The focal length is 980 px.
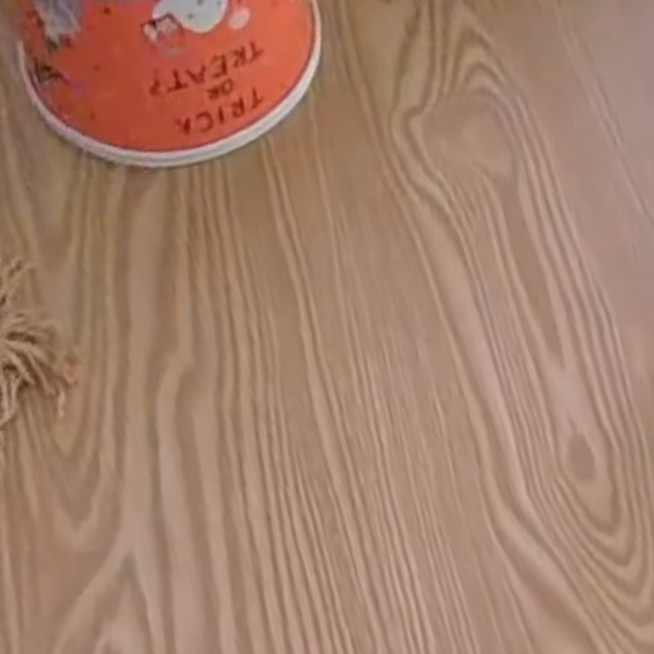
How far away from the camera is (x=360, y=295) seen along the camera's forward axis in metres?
0.497

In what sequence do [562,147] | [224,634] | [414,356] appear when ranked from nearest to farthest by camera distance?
[224,634]
[414,356]
[562,147]

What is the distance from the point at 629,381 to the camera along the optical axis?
0.476m

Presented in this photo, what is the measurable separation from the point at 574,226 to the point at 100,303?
0.812 ft

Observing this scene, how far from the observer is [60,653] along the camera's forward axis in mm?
432

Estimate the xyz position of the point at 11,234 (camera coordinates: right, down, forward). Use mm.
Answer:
(-161, -48, 510)

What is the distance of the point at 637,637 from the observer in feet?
1.403

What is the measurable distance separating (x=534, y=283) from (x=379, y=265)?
0.080 meters

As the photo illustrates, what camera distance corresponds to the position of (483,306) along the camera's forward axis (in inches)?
19.44

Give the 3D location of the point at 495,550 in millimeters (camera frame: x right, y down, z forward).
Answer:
(76, 101, 443)

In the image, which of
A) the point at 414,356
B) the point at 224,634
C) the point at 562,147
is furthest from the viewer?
the point at 562,147

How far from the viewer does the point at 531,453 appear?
46.1cm

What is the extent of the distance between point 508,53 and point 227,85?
168 millimetres

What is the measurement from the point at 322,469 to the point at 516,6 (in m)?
0.299

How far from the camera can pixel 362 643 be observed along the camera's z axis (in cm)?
43.0

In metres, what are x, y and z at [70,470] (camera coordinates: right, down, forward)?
(-0.118, 0.067, 0.461)

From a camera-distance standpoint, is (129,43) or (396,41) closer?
(129,43)

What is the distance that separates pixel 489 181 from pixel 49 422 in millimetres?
256

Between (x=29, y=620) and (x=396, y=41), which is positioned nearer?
(x=29, y=620)

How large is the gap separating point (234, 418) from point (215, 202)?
12.1 cm

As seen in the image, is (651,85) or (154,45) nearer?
(154,45)

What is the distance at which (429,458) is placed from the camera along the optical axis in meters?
0.461

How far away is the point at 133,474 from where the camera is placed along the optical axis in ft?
1.511
